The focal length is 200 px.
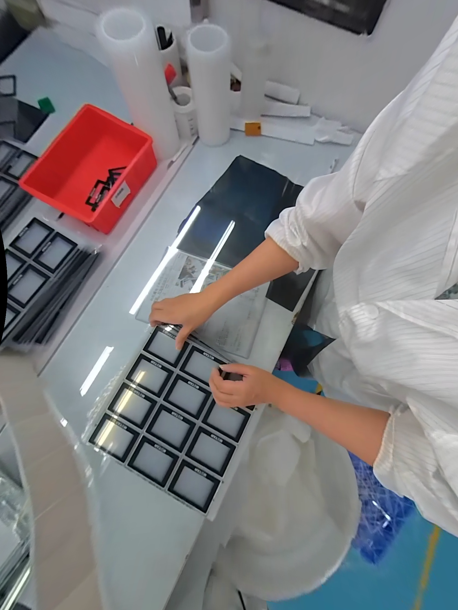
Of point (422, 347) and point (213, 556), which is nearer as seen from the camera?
point (422, 347)

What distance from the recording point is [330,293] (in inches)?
18.14

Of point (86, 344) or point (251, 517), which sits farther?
point (251, 517)

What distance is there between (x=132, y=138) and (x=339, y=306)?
2.243ft

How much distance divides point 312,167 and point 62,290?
2.577 feet

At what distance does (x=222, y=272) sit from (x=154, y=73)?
0.509 metres

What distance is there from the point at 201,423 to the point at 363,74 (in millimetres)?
969

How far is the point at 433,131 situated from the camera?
134mm

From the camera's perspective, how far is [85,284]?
533 millimetres

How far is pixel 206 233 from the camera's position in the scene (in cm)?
129.5

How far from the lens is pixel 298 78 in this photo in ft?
1.785

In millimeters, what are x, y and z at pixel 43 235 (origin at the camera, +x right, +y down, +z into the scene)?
(-436, -164, 461)

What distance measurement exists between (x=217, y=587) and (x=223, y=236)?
4.596 feet

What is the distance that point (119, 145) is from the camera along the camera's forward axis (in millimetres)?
553

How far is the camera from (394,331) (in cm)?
20.0

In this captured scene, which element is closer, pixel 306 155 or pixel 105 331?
pixel 105 331

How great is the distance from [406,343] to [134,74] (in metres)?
0.777

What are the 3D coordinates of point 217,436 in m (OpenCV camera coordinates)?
(-0.025, 0.269, 0.402)

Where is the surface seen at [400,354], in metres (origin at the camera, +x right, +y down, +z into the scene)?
(0.165, 0.048, 0.188)

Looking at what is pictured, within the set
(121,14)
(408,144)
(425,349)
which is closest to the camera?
(408,144)

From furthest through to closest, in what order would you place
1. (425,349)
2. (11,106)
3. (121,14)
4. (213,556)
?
(11,106) > (213,556) > (121,14) > (425,349)

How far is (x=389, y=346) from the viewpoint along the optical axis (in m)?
0.204

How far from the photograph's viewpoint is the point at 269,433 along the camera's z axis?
720mm
